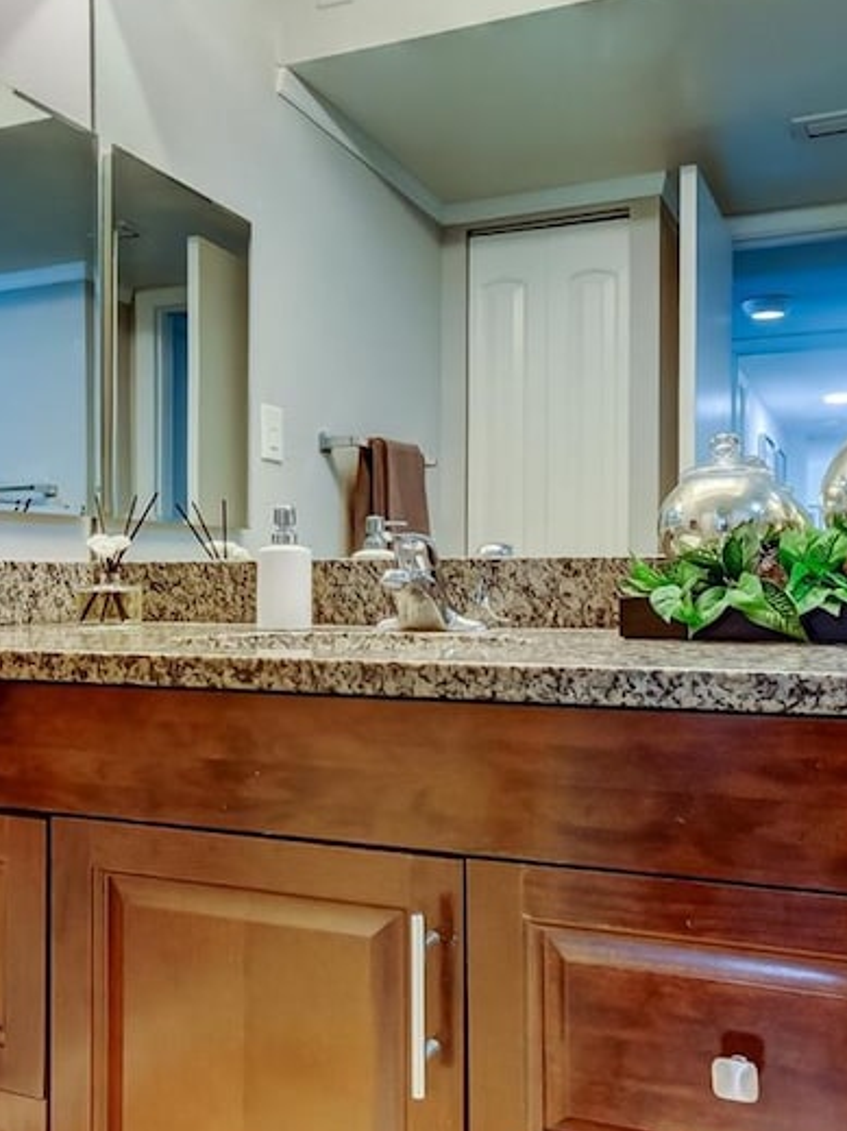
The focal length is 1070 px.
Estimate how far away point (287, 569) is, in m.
1.519
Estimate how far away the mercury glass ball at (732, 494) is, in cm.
137.2
